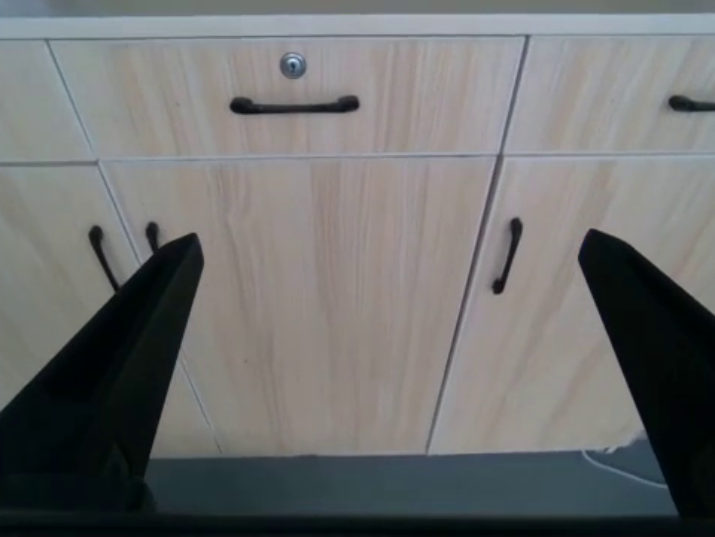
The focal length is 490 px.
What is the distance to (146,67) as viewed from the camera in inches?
18.07

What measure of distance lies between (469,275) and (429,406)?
1.297ft

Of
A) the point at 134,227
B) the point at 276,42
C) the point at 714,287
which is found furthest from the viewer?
the point at 714,287

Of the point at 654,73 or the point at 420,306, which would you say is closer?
the point at 654,73

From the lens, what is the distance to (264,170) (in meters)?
0.56

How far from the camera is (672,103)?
0.51 m

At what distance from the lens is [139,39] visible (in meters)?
0.44

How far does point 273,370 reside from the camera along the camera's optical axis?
2.902ft

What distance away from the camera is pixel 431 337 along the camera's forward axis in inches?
32.25

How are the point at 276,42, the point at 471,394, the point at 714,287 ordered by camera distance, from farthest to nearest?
the point at 471,394
the point at 714,287
the point at 276,42

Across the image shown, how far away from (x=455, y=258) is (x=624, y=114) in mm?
268

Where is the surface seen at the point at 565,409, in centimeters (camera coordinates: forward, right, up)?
(100.5, 42.9, -29.1)

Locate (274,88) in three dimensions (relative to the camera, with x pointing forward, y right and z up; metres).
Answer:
(0.483, -0.082, 0.179)

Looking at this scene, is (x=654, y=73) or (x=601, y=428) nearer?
(x=654, y=73)

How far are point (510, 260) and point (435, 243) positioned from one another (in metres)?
0.11

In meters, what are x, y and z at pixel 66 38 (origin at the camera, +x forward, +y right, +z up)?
(0.436, -0.263, 0.208)

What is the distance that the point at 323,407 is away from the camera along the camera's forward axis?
999 mm

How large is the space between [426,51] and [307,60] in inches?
4.50

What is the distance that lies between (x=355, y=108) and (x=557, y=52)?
8.10 inches

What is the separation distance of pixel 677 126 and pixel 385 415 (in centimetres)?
73.6

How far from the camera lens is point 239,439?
110.9cm

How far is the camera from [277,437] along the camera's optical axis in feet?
3.62
